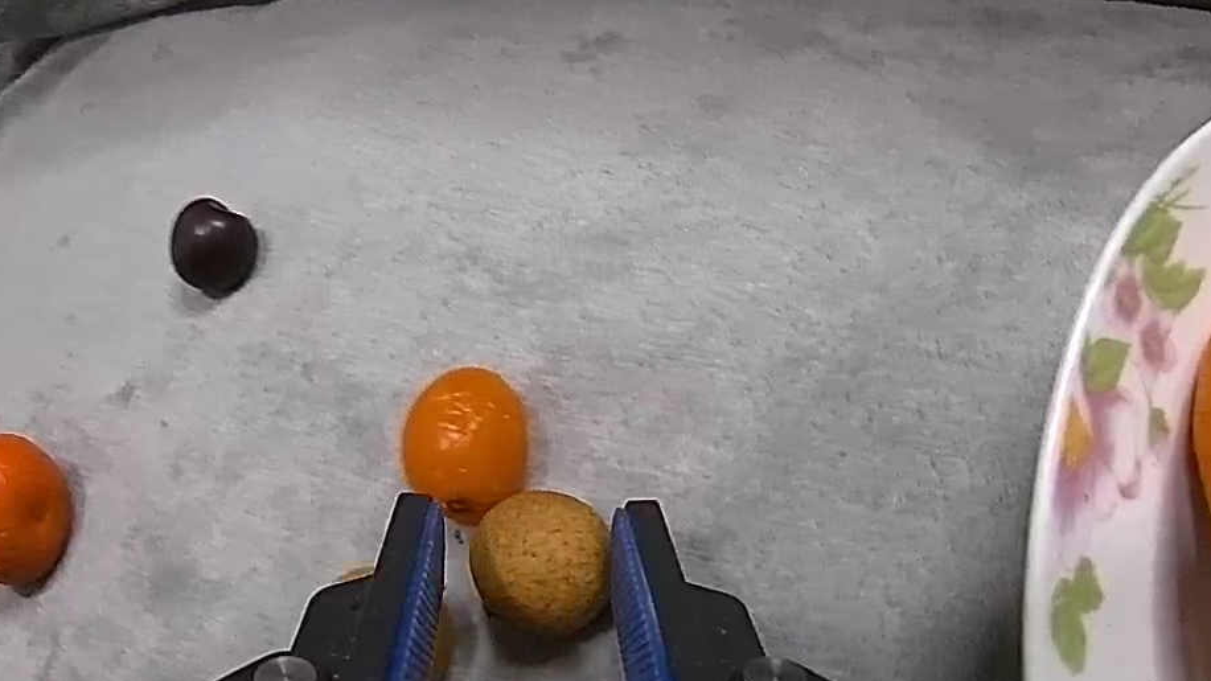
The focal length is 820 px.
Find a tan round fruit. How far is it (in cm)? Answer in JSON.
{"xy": [537, 558], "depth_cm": 12.1}
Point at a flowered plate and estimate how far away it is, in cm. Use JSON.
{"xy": [1154, 660], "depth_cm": 8.2}
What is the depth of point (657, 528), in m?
0.11
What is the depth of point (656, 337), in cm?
15.6
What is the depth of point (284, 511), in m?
0.17
